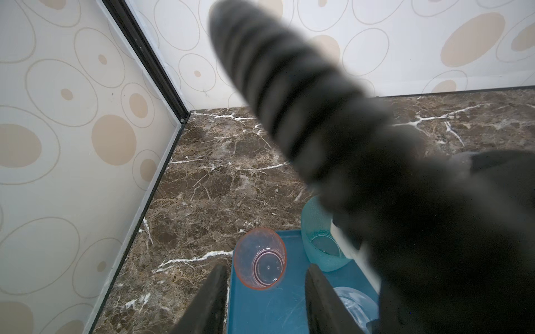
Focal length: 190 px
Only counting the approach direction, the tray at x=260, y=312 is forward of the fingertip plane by 10.2 cm.
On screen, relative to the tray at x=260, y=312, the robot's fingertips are higher.
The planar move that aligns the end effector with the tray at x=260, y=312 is 0.5 cm left and 22.6 cm down.
